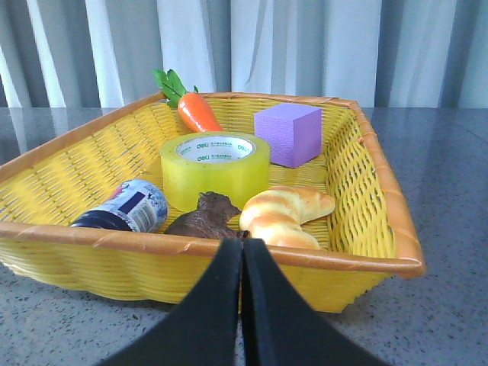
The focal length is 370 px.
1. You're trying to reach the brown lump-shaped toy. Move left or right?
Left.
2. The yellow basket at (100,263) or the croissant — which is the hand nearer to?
The yellow basket.
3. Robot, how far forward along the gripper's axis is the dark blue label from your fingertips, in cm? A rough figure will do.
15 centimetres.
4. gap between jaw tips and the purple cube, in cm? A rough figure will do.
33 centimetres.
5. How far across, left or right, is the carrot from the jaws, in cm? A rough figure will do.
7 centimetres left.
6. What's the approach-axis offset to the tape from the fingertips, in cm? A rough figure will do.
21 centimetres.
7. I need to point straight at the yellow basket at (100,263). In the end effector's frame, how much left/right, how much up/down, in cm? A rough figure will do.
9 centimetres left, 6 centimetres down.
